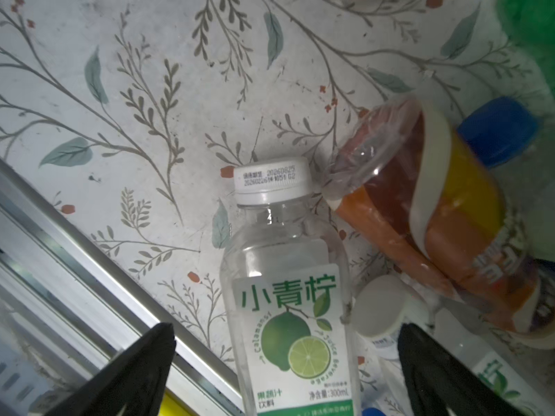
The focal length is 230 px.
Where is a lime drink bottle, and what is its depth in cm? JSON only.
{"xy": [284, 265], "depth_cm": 11.0}
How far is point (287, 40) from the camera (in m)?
0.132
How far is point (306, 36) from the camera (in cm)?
13.2
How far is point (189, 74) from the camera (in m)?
0.135
